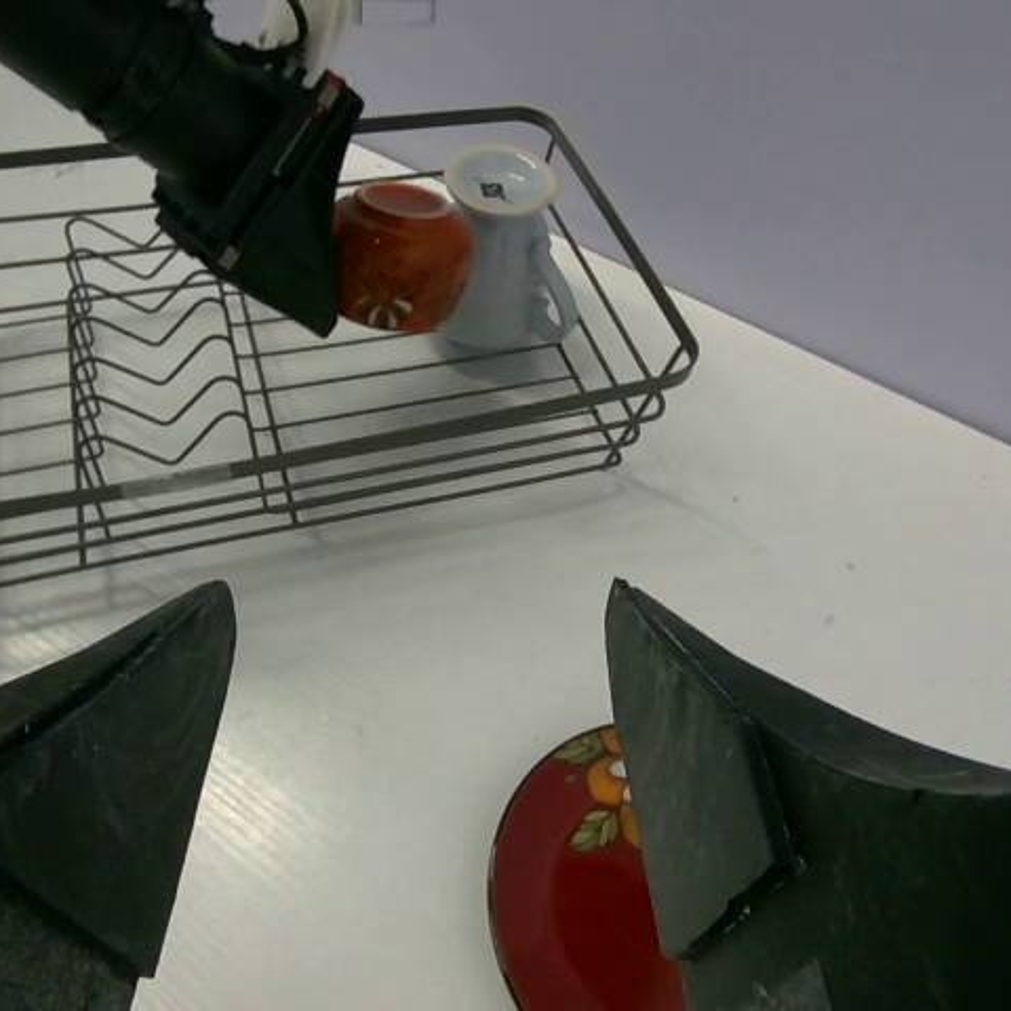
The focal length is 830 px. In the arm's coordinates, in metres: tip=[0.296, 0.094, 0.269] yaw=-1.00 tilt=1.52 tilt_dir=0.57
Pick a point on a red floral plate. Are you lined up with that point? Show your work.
Red floral plate: at (571, 915)
Where the gripper would land, going straight down: (399, 908)
Offset right in the picture ≈ 0.074 m
Offset up in the picture ≈ -0.003 m
Picture right, in the arm's axes = (cos(yaw), sin(yaw)) = (cos(-1.00), sin(-1.00)) = (0.540, -0.841)
Picture up, in the arm's axes = (-sin(yaw), cos(yaw)) = (0.841, 0.540)
Move = offset right × picture right + offset up × picture up = 0.074 × (0.540, -0.841) + (-0.003) × (0.841, 0.540) = (0.037, -0.064) m
New position = tip + move = (0.296, 0.094) + (0.037, -0.064) = (0.333, 0.030) m
Length of the move = √(0.037² + (-0.064)²) = 0.074 m
Lined up (within 0.02 m)? 0.074 ≥ 0.02, so no
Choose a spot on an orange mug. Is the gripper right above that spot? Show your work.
Orange mug: at (403, 241)
Where the gripper would land, going straight down: (399, 908)
Offset right in the picture ≈ -0.012 m
Offset up in the picture ≈ 0.272 m
Picture right, in the arm's axes = (cos(yaw), sin(yaw)) = (cos(-1.00), sin(-1.00)) = (0.540, -0.841)
Picture up, in the arm's axes = (-sin(yaw), cos(yaw)) = (0.841, 0.540)
Move = offset right × picture right + offset up × picture up = -0.012 × (0.540, -0.841) + 0.272 × (0.841, 0.540) = (0.222, 0.157) m
New position = tip + move = (0.296, 0.094) + (0.222, 0.157) = (0.518, 0.251) m
Length of the move = √(0.222² + 0.157²) = 0.272 m
Lined up (within 0.02 m)? 0.272 ≥ 0.02, so no
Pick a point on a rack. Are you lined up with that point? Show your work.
Rack: at (66, 401)
Where the gripper would land, going straight down: (399, 908)
Offset right in the picture ≈ -0.219 m
Offset up in the picture ≈ 0.279 m
Picture right, in the arm's axes = (cos(yaw), sin(yaw)) = (cos(-1.00), sin(-1.00)) = (0.540, -0.841)
Picture up, in the arm's axes = (-sin(yaw), cos(yaw)) = (0.841, 0.540)
Move = offset right × picture right + offset up × picture up = -0.219 × (0.540, -0.841) + 0.279 × (0.841, 0.540) = (0.116, 0.335) m
New position = tip + move = (0.296, 0.094) + (0.116, 0.335) = (0.412, 0.429) m
Length of the move = √(0.116² + 0.335²) = 0.355 m
Lined up (within 0.02 m)? 0.355 ≥ 0.02, so no
